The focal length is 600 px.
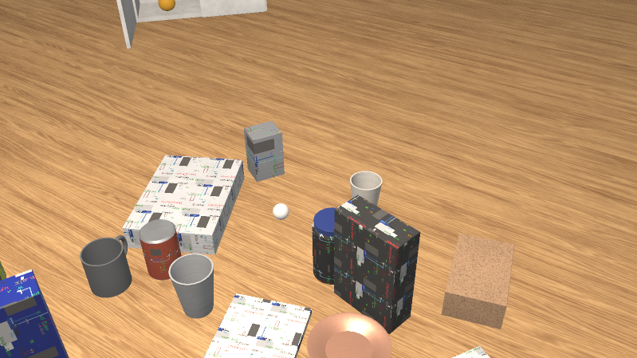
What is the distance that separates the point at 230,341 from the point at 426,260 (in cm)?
45.2

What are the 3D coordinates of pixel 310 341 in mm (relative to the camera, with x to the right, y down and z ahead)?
(-15, 296, 1087)

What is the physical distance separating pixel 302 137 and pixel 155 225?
1.929 ft

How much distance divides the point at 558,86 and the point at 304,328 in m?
1.24

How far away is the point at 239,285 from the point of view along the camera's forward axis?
122.3cm

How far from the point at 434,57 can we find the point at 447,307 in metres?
1.17

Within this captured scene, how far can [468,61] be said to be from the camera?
2.05 m

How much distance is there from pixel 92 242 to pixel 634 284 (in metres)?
1.10

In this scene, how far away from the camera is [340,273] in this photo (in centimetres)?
115.3

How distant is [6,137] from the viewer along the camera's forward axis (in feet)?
5.58

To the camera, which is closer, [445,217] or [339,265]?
[339,265]

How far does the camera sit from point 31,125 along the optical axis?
1752 millimetres

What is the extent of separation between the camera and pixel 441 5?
247.5cm

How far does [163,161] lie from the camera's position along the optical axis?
1487 mm

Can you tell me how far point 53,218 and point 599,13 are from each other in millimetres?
2115

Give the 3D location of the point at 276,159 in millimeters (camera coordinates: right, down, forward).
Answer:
(-106, -50, 1499)

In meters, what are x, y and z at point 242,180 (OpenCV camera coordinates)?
(-0.191, 0.004, 1.506)

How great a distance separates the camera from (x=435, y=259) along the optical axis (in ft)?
4.20

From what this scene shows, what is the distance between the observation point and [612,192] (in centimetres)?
145.9
